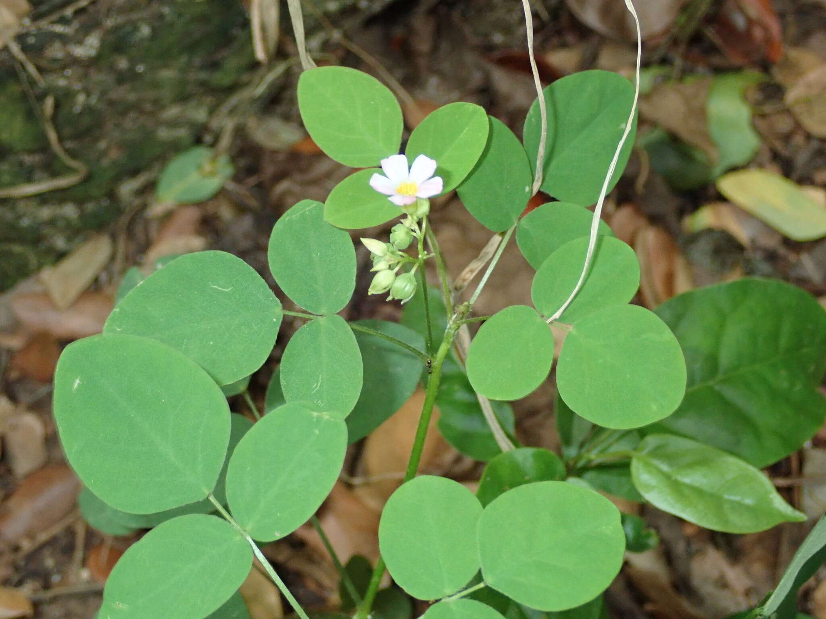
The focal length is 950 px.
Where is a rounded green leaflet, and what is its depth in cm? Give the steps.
Pixel: (139, 422)
Opposite edges: (67, 346), (207, 494)
Apparent size = sqrt((207 - 67)^2 + (494 - 346)^2) = 204 px
Real size ≈ 3.3 cm
Depth = focal length * real size / apparent size = 950 * 3.3 / 204 = 15.4 cm
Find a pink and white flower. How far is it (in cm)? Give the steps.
Pixel: (407, 179)
Opposite edges: (370, 180), (441, 179)
Apparent size = sqrt((441 - 370)^2 + (180 - 179)^2) = 71 px
Real size ≈ 1.2 cm
Depth = focal length * real size / apparent size = 950 * 1.2 / 71 = 16.1 cm
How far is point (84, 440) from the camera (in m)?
0.15
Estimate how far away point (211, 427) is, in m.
0.15
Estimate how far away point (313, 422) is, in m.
0.15
